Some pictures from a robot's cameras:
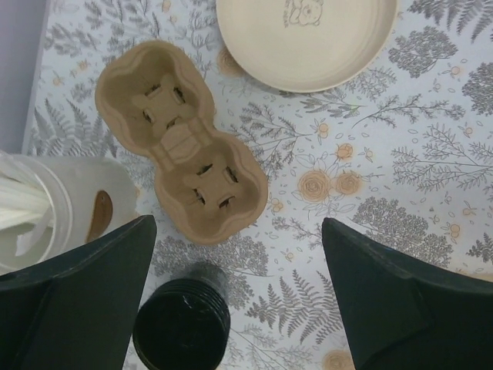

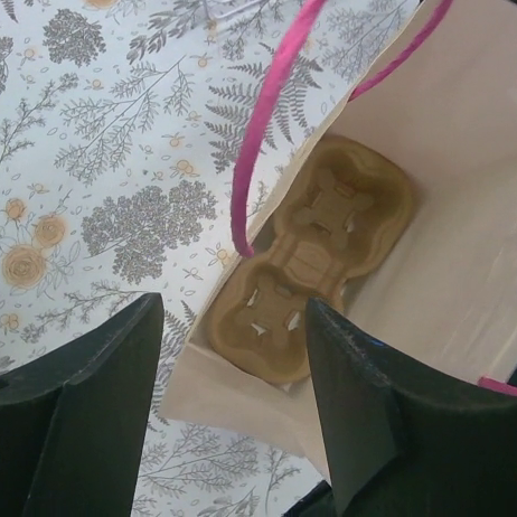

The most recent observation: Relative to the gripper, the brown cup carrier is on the right.
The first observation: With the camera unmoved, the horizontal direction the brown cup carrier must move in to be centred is right.
